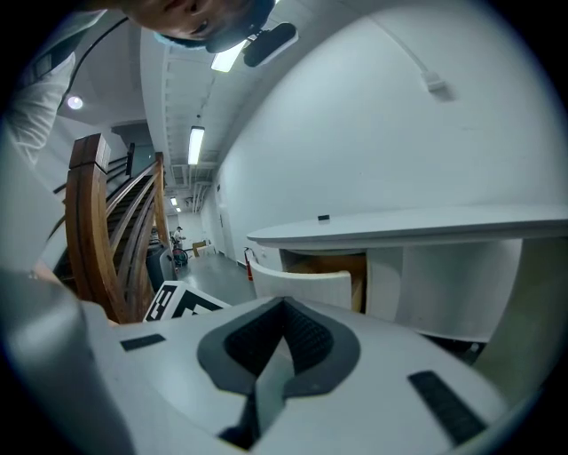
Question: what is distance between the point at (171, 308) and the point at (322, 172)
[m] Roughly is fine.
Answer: about 0.92 metres

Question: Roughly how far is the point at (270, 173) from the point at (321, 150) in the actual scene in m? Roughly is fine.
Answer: about 0.60 metres

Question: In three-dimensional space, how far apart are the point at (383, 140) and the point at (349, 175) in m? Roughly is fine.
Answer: about 0.26 metres

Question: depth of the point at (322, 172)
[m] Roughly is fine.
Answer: about 0.82 metres

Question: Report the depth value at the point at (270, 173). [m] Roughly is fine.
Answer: about 1.26 metres

